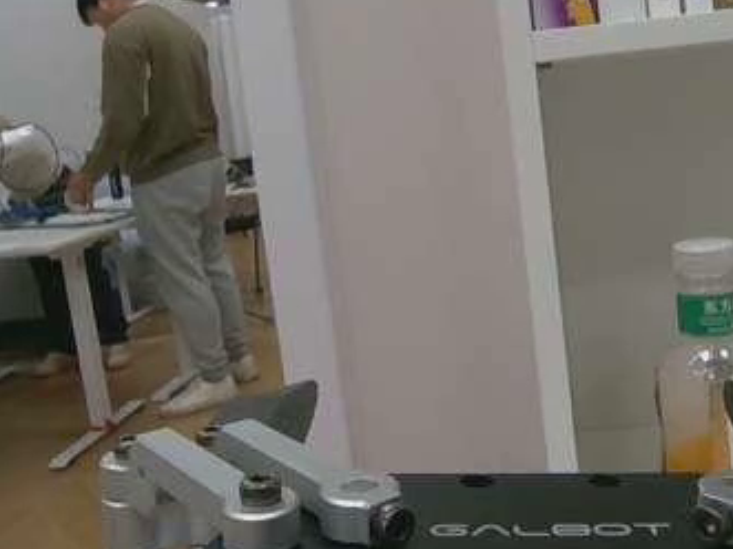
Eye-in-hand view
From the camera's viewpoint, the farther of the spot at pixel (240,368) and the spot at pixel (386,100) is the spot at pixel (240,368).
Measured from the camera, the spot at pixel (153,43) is 9.4 ft away.
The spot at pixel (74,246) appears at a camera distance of 10.0 ft.
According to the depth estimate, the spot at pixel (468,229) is 2.5 ft from the camera.
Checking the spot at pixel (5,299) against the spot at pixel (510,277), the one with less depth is the spot at pixel (510,277).
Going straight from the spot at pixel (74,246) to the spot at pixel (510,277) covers 8.2 ft.
